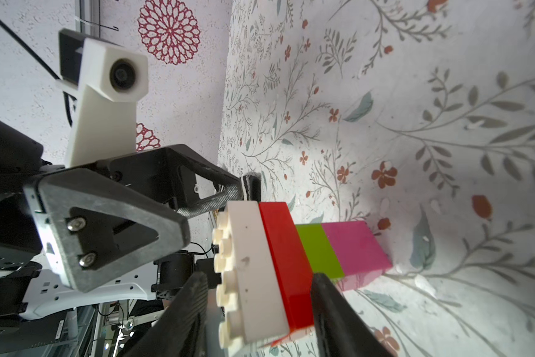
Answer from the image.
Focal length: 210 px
Q: Is the red oblong plastic brick seen at (290, 259) on the left or right of the gripper as seen in the photo? Use a full sentence.
A: To bring the tool in line with the red oblong plastic brick seen at (290, 259), nudge it right.
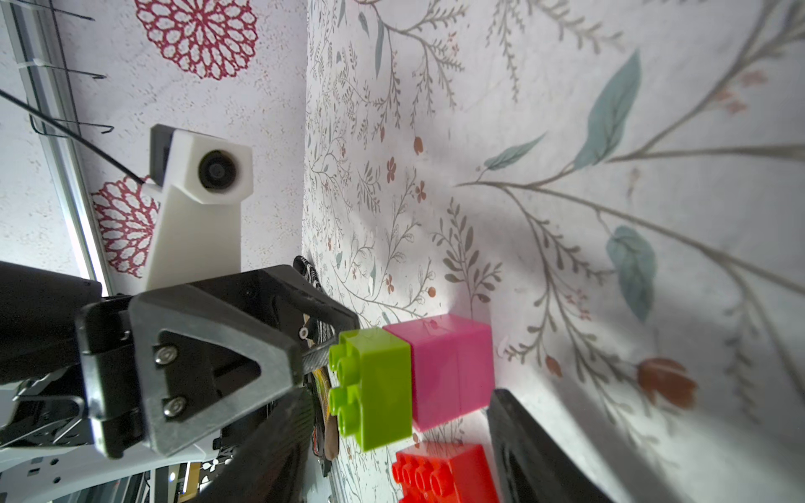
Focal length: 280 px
Q: Is the green toy block seen at (370, 357) on the left or right of the gripper as seen in the photo? Use a full sentence.
A: To bring the tool in line with the green toy block seen at (370, 357), nudge it left.
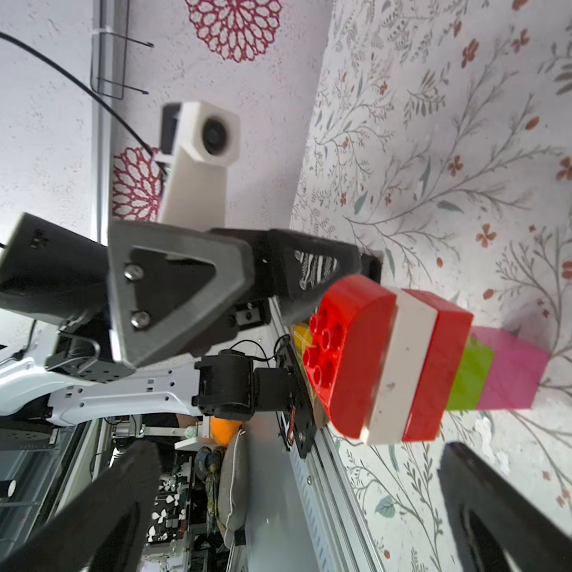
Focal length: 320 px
Q: Is the red oblong plastic brick seen at (354, 318) on the left or right of the gripper as seen in the photo? Use a full sentence.
A: To bring the tool in line with the red oblong plastic brick seen at (354, 318), nudge it right.
